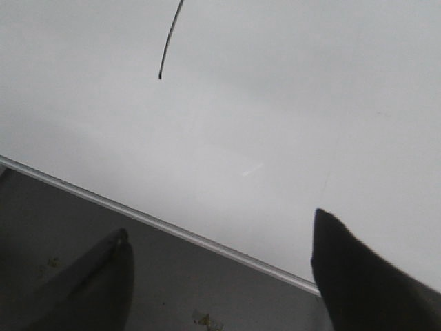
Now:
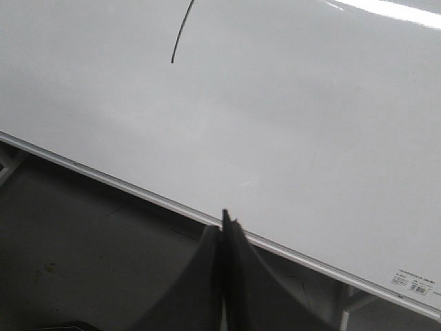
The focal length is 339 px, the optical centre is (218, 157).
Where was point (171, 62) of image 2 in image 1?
[159, 78]
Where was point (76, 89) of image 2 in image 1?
[55, 104]
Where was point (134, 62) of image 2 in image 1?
[117, 75]
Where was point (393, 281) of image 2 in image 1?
hidden
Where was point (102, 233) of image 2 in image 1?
[104, 225]
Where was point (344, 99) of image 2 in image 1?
[363, 122]
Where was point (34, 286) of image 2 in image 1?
[39, 281]
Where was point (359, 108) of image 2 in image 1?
[380, 132]
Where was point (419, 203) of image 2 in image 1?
out of view
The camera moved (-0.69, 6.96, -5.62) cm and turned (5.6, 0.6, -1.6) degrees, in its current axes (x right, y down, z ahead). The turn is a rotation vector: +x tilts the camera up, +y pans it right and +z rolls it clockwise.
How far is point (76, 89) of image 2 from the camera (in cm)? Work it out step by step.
Same point in image 1: (55, 104)
Lens distortion: small
With the camera's turn undone = (55, 104) rotated by (-5.6, -0.6, 1.6) degrees = (54, 133)
Disparity in y = 133 - 89 = 44 px
Pixels from centre = 133 - 157 = -24 px
Depth = (focal length × move down - pixels from centre × move ahead) / disparity = (339 × 6.96 - (-24) × (-5.62)) / 44 = (2359.44 - 134.88) / 44 = 2224.56 / 44 = 50.6 cm
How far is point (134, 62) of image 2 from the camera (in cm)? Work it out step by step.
Same point in image 1: (117, 75)
Lens distortion: small
With the camera's turn undone = (117, 75) rotated by (-5.6, -0.6, 1.6) degrees = (117, 106)
Disparity in y = 106 - 62 = 44 px
Pixels from centre = 106 - 157 = -51 px
Depth = (focal length × move down - pixels from centre × move ahead) / disparity = (339 × 6.96 - (-51) × (-5.62)) / 44 = (2359.44 - 286.62) / 44 = 2072.82 / 44 = 47.1 cm
